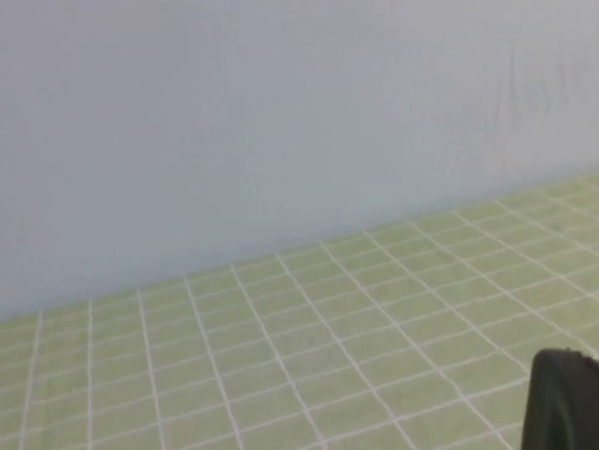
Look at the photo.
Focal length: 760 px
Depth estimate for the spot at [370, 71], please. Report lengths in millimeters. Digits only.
752
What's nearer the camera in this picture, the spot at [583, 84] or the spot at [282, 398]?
spot at [282, 398]
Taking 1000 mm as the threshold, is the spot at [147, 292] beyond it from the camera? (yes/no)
No.
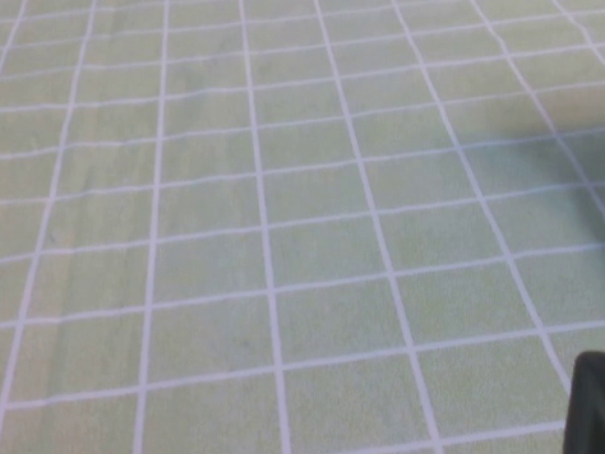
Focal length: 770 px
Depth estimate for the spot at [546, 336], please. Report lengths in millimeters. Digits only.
275
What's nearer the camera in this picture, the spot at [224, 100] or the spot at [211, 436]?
spot at [211, 436]
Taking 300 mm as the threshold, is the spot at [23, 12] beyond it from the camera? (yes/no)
Yes.
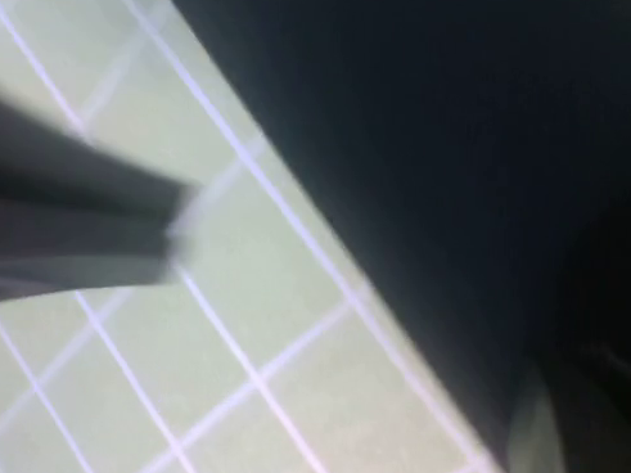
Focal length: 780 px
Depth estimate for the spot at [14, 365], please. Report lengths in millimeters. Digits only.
286
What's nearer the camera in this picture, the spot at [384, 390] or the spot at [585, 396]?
spot at [585, 396]
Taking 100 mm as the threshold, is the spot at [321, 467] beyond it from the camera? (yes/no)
Yes.
